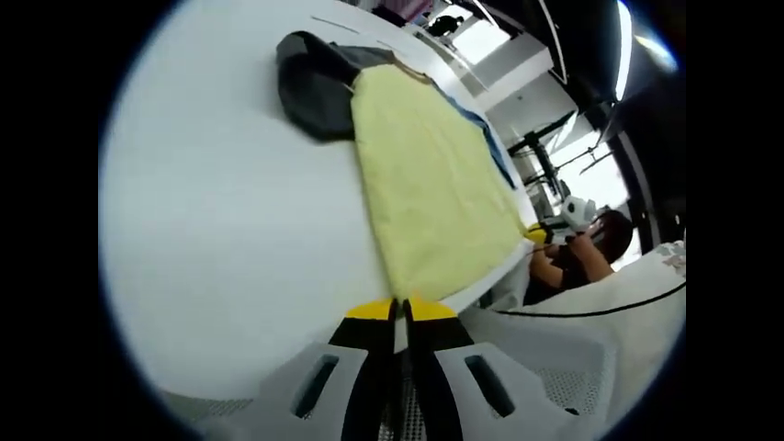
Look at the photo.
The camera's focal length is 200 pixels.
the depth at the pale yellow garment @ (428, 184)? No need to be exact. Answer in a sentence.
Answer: From the lens, the pale yellow garment @ (428, 184) is about 200 millimeters away.
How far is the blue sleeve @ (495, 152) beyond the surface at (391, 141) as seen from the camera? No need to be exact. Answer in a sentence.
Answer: The depth offset of the blue sleeve @ (495, 152) relative to the surface at (391, 141) is 280 millimeters.
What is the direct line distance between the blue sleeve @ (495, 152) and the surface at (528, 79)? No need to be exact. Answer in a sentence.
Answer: A straight line from the blue sleeve @ (495, 152) to the surface at (528, 79) would be 4386 millimeters long.
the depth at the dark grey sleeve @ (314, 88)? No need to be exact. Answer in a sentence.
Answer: The dark grey sleeve @ (314, 88) is at a depth of 147 millimeters.
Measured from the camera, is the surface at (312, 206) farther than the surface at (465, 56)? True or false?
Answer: False.
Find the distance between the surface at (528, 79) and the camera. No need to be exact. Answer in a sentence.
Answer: The distance from the camera to the surface at (528, 79) is 2711 millimeters.
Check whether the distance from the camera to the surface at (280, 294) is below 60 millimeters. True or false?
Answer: False.
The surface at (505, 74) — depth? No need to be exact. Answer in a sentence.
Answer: The surface at (505, 74) has a depth from the camera of 2656 millimeters.
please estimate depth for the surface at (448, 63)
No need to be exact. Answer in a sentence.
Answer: In this image, the depth of the surface at (448, 63) is roughly 2135 millimeters.
